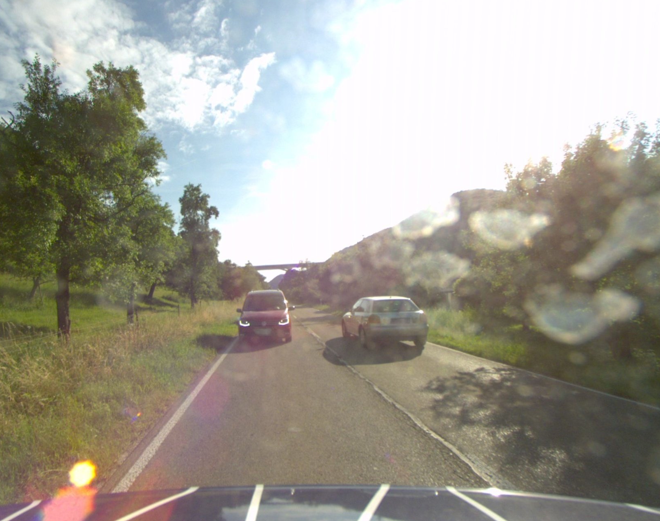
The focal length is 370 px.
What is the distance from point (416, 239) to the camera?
3136 cm

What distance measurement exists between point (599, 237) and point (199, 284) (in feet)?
76.6

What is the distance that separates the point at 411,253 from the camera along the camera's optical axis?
28.5 m

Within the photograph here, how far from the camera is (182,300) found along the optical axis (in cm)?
3599

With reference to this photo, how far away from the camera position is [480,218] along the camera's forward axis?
12150 mm

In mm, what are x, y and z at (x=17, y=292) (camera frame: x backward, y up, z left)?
(-15725, -1462, 15409)

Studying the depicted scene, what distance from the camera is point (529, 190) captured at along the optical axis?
1136 cm

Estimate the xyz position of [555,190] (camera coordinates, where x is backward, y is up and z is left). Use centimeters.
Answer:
(-1007, 153, -506)

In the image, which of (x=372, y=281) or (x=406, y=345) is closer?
(x=406, y=345)

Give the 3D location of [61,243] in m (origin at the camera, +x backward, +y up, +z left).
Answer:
(-8.70, 0.47, 7.05)

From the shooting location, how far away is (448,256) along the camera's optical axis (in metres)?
72.4

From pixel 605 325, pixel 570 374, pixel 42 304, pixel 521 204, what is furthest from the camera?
pixel 42 304

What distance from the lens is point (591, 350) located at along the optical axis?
14.3 meters

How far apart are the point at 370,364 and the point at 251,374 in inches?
110

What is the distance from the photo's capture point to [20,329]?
11.0 m

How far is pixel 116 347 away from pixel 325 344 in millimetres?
6384

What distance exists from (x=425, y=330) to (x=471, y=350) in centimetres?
241

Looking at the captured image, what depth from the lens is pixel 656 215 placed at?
33.4 ft

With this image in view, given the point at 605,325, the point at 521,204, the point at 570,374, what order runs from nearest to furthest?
the point at 570,374
the point at 521,204
the point at 605,325

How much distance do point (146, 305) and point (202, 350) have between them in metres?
16.9

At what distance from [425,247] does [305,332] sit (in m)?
19.9

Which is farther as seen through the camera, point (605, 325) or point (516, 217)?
point (605, 325)

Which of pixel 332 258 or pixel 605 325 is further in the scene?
pixel 332 258
